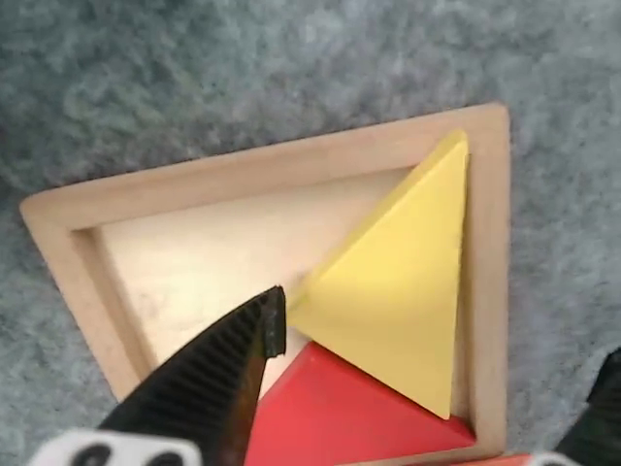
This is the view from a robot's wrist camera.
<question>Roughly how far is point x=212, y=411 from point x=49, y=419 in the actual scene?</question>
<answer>10.7 centimeters</answer>
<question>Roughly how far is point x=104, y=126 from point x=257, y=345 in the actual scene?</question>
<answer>6.7 centimeters</answer>
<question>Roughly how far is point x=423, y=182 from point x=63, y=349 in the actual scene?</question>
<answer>12.3 centimeters</answer>
